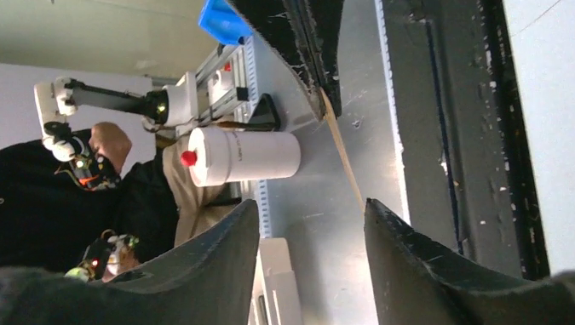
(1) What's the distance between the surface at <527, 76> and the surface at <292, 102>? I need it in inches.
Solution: 14.9 in
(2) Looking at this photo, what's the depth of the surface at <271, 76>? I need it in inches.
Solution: 26.7 in
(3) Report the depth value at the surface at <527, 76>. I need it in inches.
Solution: 11.7 in
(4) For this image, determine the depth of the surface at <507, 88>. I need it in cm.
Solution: 31.4 cm
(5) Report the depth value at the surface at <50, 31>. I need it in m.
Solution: 1.595 m
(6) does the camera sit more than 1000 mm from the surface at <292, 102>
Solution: no
